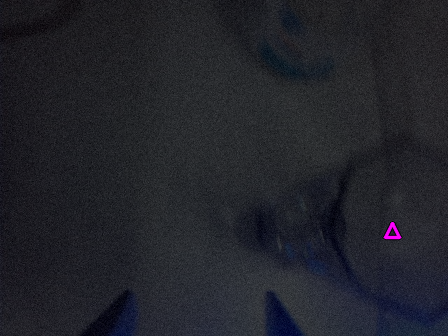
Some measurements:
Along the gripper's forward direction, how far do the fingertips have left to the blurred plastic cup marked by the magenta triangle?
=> 13.3 cm
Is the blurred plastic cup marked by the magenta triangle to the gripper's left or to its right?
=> Right
